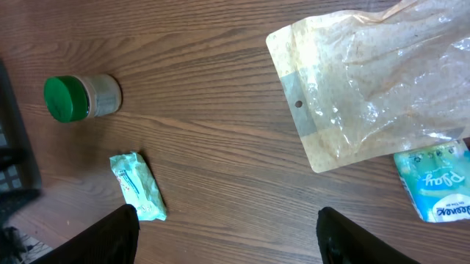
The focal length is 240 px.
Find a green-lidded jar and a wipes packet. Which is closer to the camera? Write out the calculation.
Green-lidded jar: pixel (82, 97), depth ≈ 33.1 cm
Wipes packet: pixel (129, 168), depth ≈ 39.6 cm
Comparison: 33.1 < 39.6
Answer: green-lidded jar
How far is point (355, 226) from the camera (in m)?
0.074
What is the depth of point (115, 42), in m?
0.372
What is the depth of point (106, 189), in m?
0.486
